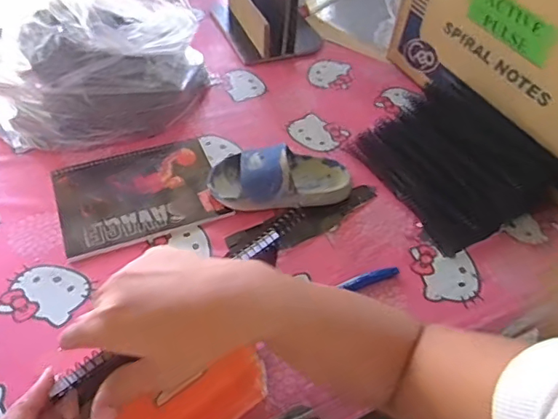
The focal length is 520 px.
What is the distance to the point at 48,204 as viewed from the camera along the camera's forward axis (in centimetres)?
62.2

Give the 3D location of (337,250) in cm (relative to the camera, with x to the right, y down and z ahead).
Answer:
(6.8, 4.7, 61.3)

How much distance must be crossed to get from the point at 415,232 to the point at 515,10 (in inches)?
11.89

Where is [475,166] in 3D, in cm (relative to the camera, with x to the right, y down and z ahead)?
(24.7, -5.5, 65.6)

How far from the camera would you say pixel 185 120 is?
737 mm

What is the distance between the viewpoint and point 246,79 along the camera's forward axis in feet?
2.70

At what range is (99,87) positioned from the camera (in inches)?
25.95

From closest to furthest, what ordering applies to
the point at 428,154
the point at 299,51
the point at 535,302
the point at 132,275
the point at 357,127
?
the point at 132,275 < the point at 535,302 < the point at 428,154 < the point at 357,127 < the point at 299,51

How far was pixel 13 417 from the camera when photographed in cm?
31.0

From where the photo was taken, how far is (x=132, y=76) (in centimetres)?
67.7

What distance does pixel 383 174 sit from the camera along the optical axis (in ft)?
2.27

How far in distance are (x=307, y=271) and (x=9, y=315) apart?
1.044 ft

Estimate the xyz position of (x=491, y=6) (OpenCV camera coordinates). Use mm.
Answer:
(276, -263, 667)

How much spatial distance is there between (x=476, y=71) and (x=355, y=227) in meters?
0.29

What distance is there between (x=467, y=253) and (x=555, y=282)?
0.360 feet

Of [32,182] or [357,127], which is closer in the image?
[32,182]

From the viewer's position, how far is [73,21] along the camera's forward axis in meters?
0.61

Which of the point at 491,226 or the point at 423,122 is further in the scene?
the point at 423,122

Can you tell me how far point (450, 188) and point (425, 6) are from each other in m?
0.31

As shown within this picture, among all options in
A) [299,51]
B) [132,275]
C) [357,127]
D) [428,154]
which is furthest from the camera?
[299,51]

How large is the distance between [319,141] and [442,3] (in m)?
0.27

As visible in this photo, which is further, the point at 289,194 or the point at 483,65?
the point at 483,65

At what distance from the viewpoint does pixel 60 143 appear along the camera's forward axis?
673mm
